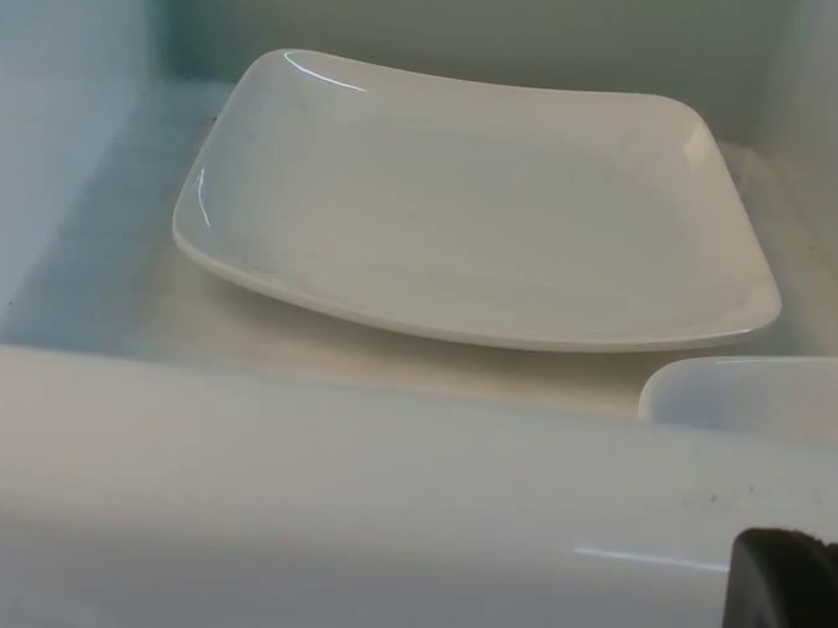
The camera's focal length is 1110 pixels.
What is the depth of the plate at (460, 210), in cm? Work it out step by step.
Real size ≈ 25.2 cm
Opposite edges: (192, 172), (758, 245)
Apparent size = √((758 - 192)² + (245 - 172)²) = 571 px
Depth = focal length × real size / apparent size = 1110 × 25.2 / 571 = 49.0 cm
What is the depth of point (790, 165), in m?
0.550
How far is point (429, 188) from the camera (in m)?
0.513
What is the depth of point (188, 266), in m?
0.434
